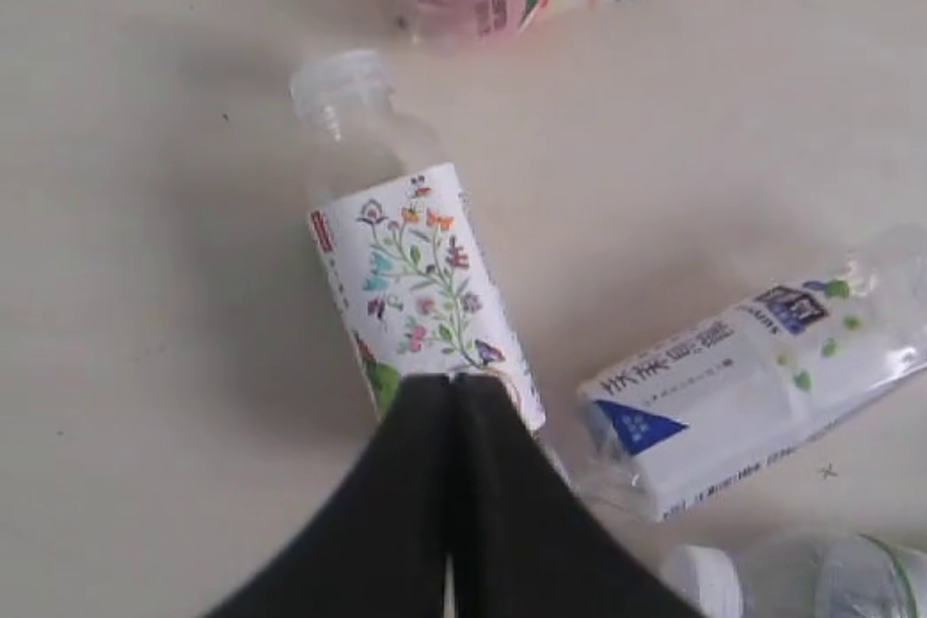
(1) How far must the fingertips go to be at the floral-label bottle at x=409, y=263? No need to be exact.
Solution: It's 213mm.
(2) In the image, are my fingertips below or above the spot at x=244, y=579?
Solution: In the image, the fingertips are above the spot at x=244, y=579.
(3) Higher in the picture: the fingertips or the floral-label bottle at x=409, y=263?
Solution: In the picture, the floral-label bottle at x=409, y=263 appears higher than the fingertips.
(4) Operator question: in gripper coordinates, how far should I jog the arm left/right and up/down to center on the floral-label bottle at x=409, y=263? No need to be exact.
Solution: Move the gripper 18mm left and 65mm down.
